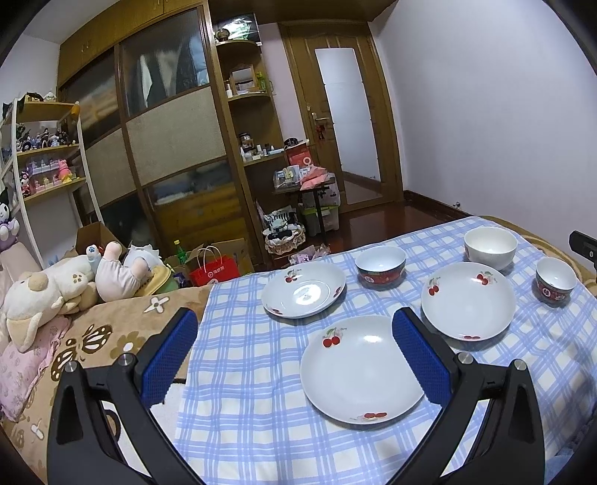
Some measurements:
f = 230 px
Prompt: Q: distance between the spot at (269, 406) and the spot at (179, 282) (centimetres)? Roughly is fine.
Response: 90

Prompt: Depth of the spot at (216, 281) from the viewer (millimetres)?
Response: 1087

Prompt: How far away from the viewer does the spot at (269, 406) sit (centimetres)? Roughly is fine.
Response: 27

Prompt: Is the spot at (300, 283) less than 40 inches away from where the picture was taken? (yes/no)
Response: yes

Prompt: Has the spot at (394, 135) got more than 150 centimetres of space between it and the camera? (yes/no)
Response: yes

